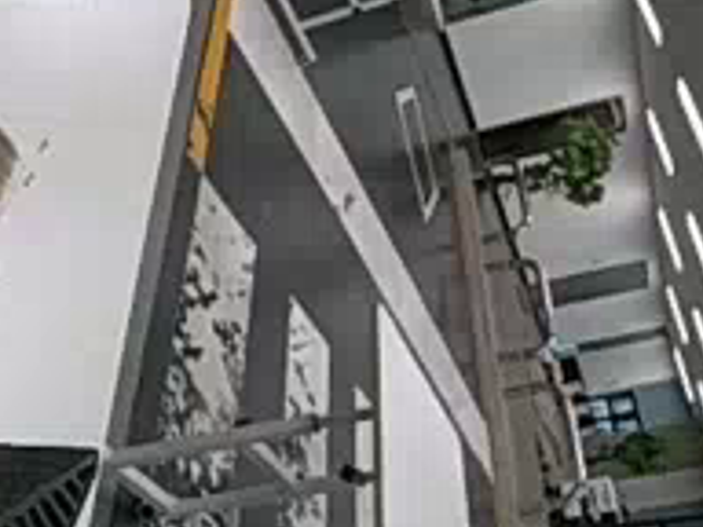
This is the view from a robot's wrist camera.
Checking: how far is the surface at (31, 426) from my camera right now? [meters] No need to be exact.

0.53 m

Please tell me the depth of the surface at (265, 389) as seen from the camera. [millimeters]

2735 mm

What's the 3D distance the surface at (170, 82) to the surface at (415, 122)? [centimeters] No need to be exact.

608 cm

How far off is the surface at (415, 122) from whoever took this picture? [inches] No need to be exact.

267 in

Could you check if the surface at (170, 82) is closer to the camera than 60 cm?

No

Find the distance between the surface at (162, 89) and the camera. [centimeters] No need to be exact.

81 cm

